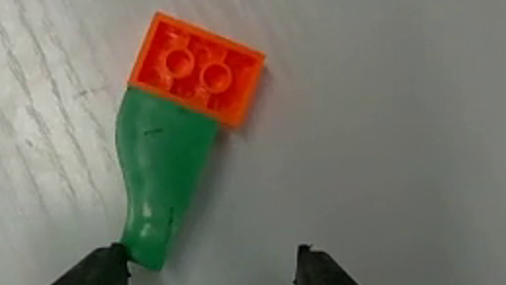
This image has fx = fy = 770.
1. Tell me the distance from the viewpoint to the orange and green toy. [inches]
6.2 inches.
